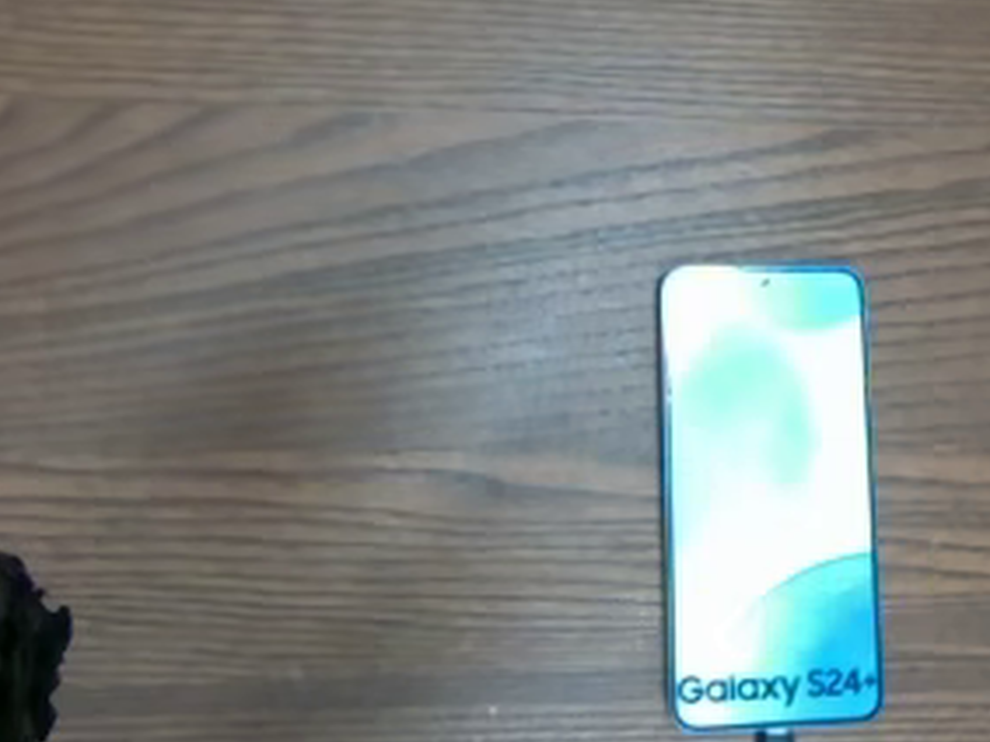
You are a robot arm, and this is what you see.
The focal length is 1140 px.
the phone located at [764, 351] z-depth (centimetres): 40.7
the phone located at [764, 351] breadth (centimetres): 7.4
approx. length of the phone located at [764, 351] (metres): 0.157
